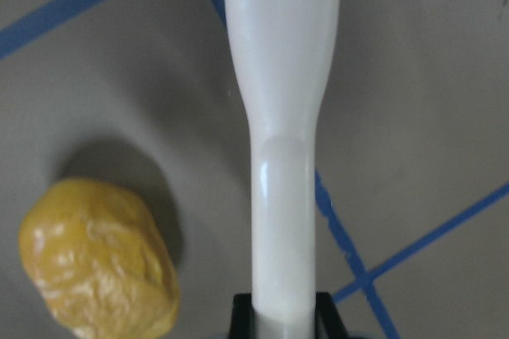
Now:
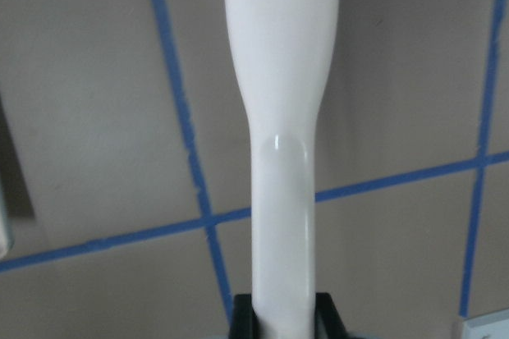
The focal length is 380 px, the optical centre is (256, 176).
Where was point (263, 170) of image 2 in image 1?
moved
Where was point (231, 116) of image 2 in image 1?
[360, 158]
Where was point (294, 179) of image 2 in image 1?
moved
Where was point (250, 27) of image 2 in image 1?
moved
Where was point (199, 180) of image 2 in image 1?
[341, 241]
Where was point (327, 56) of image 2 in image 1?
moved
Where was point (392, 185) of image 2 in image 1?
out of view
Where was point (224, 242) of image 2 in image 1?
[381, 296]
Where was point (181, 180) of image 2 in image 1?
[321, 250]
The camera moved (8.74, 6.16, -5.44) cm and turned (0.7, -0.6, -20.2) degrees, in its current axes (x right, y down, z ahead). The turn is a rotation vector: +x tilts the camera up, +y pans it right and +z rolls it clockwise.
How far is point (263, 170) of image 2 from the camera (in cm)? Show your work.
Same point in image 1: it moved, so can't triangulate
Estimated depth ≈ 14.1 cm
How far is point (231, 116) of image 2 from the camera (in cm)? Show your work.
Same point in image 1: (360, 158)
Lens distortion: small
Corrected for the turn = (360, 158) rotated by (-0.7, 0.6, 20.2) degrees = (363, 200)
Parallax in x = 363 − 231 = 132 px
Pixels from centre = 363 − 256 = 107 px
Depth = (focal length × move right − pixels from centre × move ahead) / parallax = (380 × 8.74 − 107 × (-5.44)) / 132 = (3321.2 − (-582.08)) / 132 = 3903.28 / 132 = 29.6 cm
